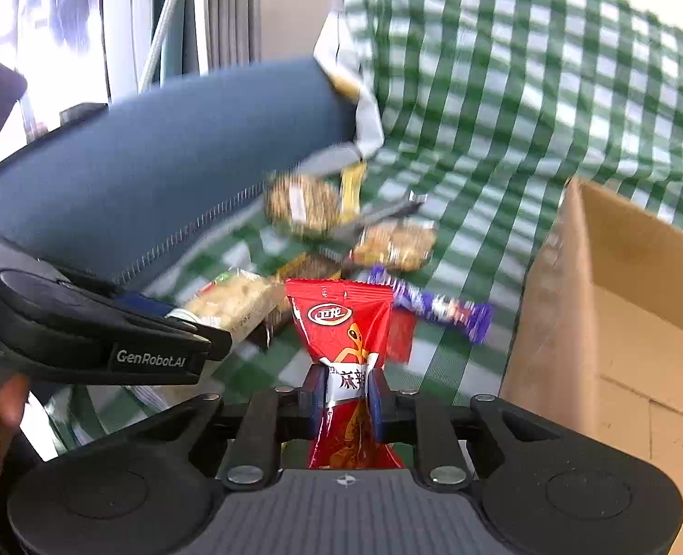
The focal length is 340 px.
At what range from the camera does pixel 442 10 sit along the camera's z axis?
41.5 cm

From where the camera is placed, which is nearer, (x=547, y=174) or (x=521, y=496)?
(x=521, y=496)

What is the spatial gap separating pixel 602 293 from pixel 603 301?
0.012 metres

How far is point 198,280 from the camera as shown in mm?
292

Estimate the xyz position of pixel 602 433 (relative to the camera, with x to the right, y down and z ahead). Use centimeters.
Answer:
(19.8, 11.5, 18.4)

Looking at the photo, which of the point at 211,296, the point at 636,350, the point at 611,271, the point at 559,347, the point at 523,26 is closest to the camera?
the point at 559,347

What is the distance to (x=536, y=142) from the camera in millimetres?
453

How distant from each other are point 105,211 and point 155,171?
61 mm

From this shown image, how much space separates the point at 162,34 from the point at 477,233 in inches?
28.62

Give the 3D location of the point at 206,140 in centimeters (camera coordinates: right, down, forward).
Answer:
(-13.6, -14.0, 31.1)

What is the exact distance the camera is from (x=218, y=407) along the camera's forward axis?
0.085 m

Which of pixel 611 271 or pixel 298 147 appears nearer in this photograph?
pixel 611 271

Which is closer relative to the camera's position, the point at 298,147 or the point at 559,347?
the point at 559,347

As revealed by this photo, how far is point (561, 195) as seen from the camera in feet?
1.545

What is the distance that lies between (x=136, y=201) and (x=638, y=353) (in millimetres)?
491

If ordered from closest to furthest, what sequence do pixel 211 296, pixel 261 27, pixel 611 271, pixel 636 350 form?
pixel 211 296 → pixel 636 350 → pixel 611 271 → pixel 261 27

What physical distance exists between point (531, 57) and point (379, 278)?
466mm

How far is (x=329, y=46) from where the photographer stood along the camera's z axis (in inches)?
18.25

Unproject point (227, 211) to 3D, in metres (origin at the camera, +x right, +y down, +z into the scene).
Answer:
(-0.131, -0.077, 0.375)

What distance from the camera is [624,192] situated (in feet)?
1.351

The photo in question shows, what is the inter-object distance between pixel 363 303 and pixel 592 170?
489 mm

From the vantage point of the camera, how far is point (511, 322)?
30.4 cm

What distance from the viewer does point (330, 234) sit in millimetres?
374
